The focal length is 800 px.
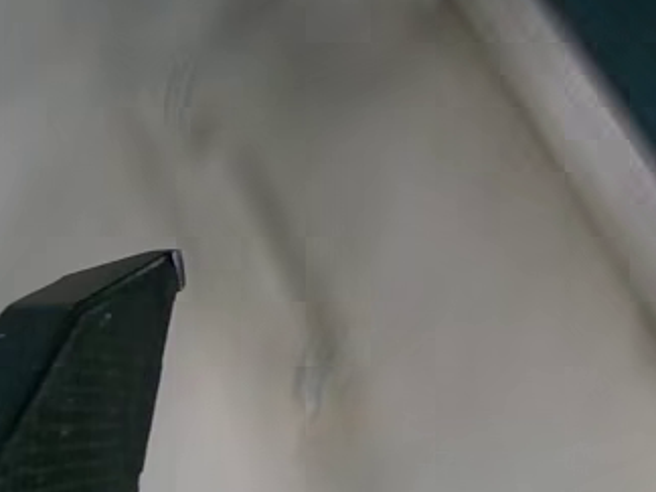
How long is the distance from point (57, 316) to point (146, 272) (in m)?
0.02

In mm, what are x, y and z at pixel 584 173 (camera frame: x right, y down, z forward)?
(93, -26, 282)

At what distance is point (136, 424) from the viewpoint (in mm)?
91

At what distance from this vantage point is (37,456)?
0.07 m

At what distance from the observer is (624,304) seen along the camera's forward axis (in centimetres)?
27.1

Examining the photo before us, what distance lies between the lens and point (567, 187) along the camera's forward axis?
0.932 feet

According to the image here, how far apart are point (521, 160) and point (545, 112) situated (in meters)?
0.02

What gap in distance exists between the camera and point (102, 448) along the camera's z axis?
0.08 meters

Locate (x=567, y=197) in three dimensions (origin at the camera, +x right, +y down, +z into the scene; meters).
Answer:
(0.087, -0.017, 0.283)

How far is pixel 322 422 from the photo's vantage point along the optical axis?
0.827 feet

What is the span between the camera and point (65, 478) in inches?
2.88

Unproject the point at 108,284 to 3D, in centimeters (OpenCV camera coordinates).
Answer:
(-2.2, 0.4, 8.5)

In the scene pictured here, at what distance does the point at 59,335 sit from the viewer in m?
0.07

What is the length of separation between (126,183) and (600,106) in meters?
0.16

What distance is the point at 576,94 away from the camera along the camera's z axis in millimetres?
272
